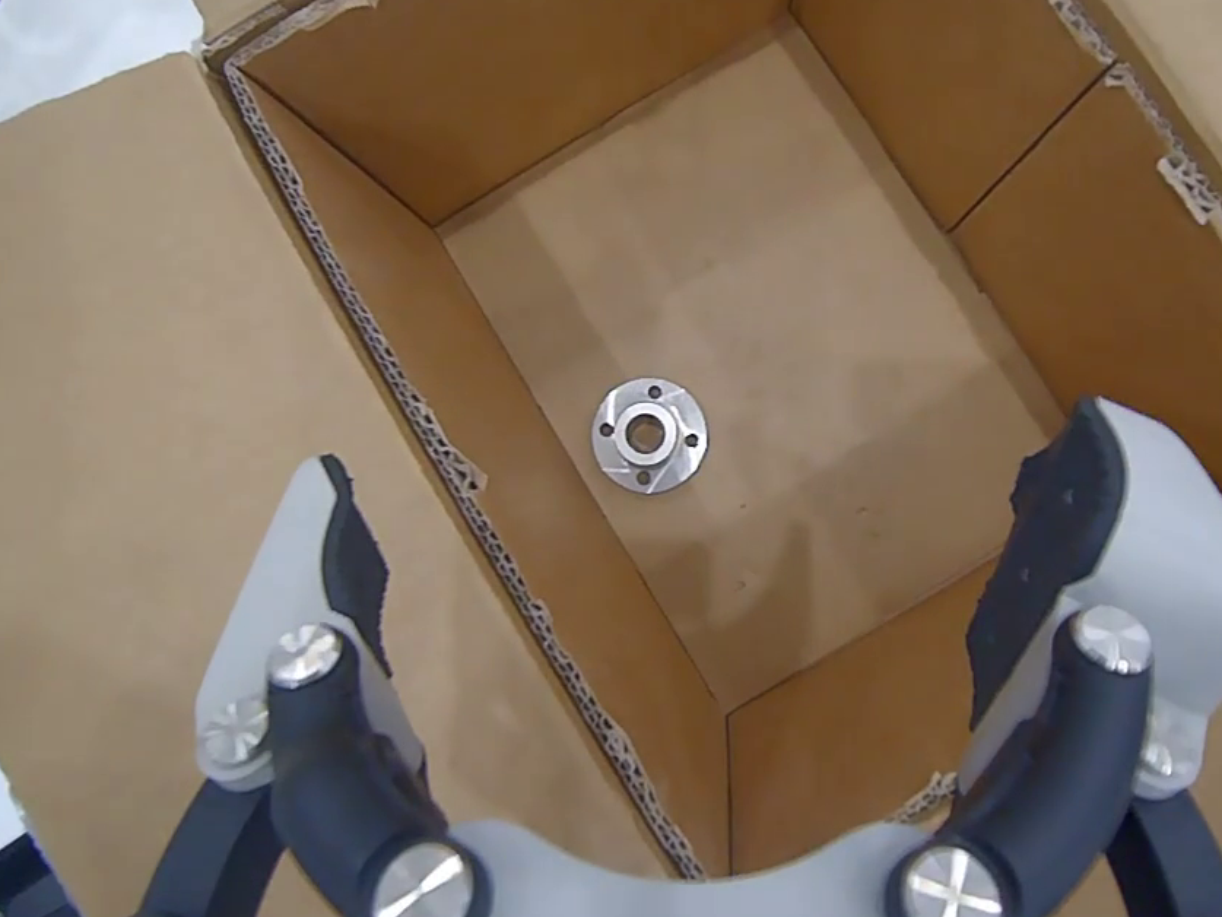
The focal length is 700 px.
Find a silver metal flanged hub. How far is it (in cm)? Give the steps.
Position in the image: (646, 428)
Endpoints: (595, 453), (704, 416)
Span in pixels = sqrt((704 - 595)^2 + (453 - 416)^2) = 115 px
Actual span ≈ 5.6 cm
Depth = focal length * actual span / span in pixels = 700 * 5.6 / 115 = 34.1 cm
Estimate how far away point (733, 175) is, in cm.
35.4
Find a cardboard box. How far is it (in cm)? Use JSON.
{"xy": [924, 63], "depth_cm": 27.3}
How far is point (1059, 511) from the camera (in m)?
0.093
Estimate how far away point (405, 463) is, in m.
0.190
